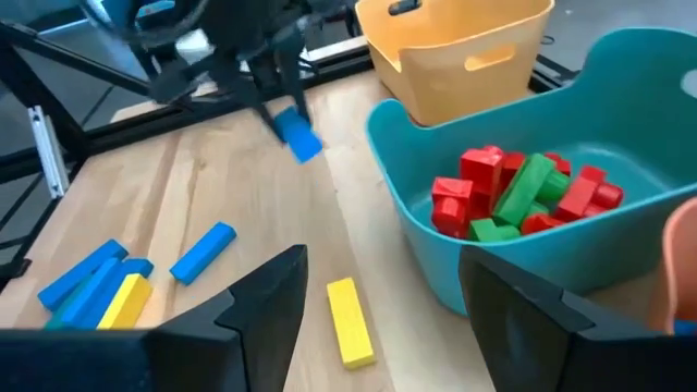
what is distance between the surface at (578, 203) and the yellow bar at (349, 319)
In cm, please. No need to be exact. Answer: 21
For this image, is the camera closer to the surface at (318, 228) or not, when compared with the yellow bar at (349, 319)? Answer yes or no. Answer: no
Tell me how far into the scene the surface at (196, 152) sits, measured from the camera. In cm, please. No need to be exact. Answer: 56
What depth does the camera see the surface at (168, 180) at (cm)? No need to be exact. Answer: 52
